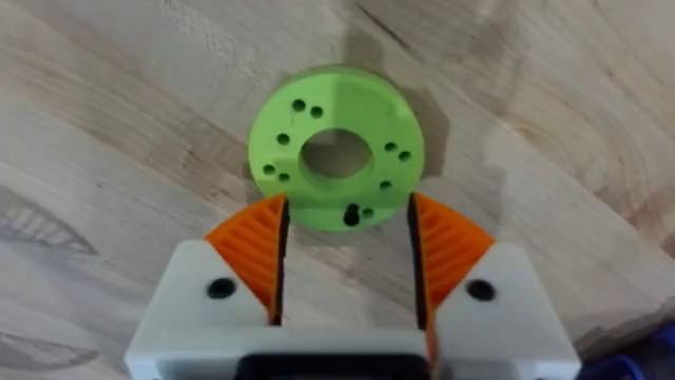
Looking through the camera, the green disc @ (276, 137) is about 18.7 cm away.
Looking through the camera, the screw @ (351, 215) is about 20.9 cm away.
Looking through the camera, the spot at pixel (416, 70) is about 18.8 cm away.
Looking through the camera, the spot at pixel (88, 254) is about 25.1 cm away.
